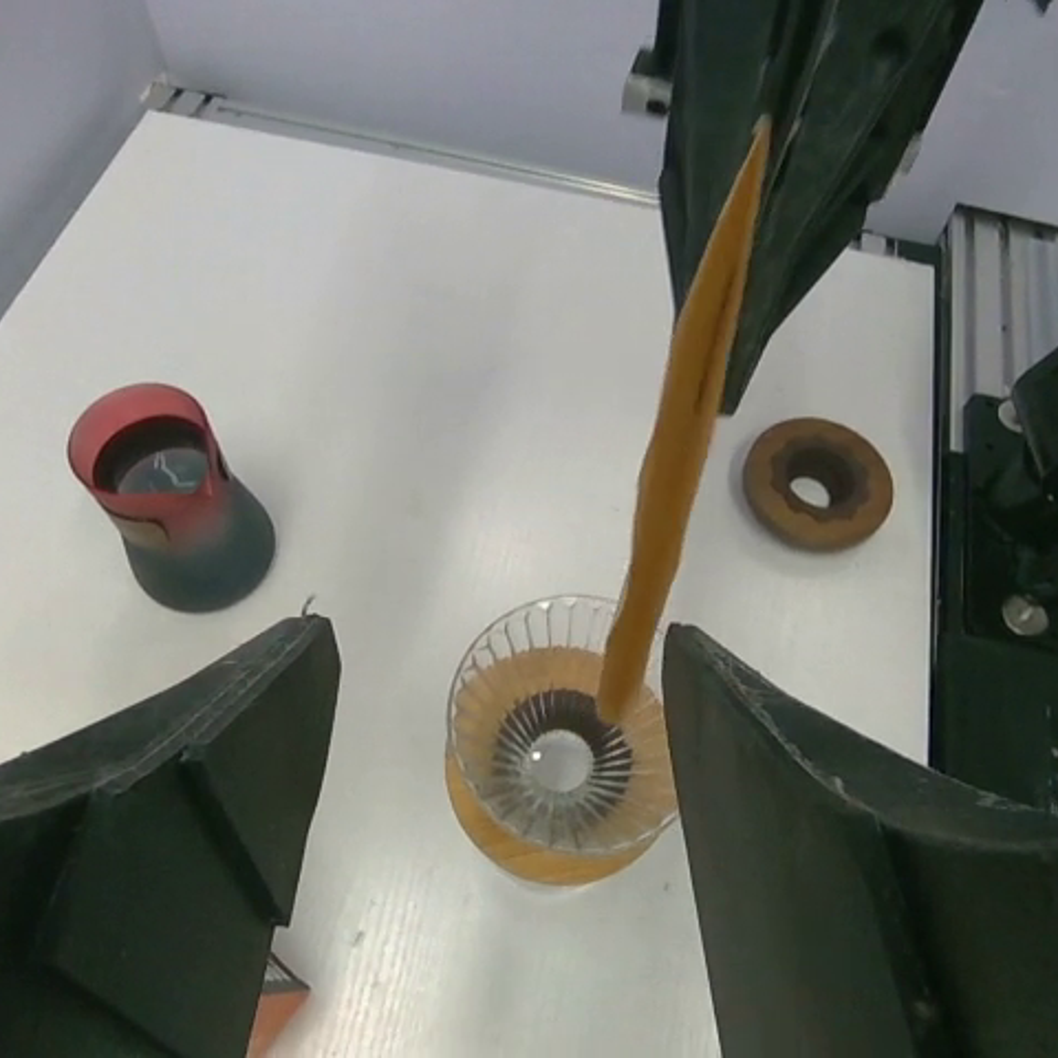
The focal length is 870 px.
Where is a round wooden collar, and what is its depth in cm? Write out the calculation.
Pixel: (814, 450)
Edge pixels: (764, 432), (869, 536)
Size in the image = √((869 − 764)² + (536 − 432)²) = 148 px
Real size ≈ 9.8 cm
Distance from the camera = focal length × real size ÷ size in the image = 870 × 9.8 ÷ 148 = 57.6 cm
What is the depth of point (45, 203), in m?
0.698
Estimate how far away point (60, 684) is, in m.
0.515
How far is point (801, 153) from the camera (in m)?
0.182
